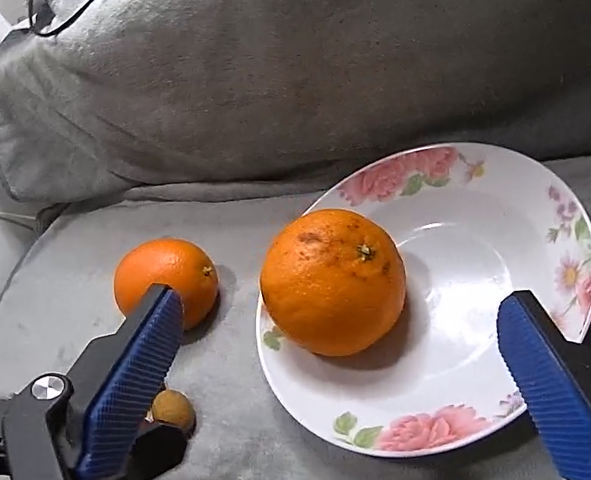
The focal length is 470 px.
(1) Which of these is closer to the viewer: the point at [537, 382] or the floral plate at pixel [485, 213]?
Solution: the point at [537, 382]
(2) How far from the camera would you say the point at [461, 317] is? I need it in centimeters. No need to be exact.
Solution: 22 cm
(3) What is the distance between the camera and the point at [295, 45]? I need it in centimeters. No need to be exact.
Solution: 24 cm
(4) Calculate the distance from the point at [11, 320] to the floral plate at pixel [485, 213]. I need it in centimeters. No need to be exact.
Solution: 48 cm
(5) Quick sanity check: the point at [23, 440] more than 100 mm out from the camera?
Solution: no
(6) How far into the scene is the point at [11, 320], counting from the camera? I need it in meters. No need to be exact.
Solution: 0.45 m
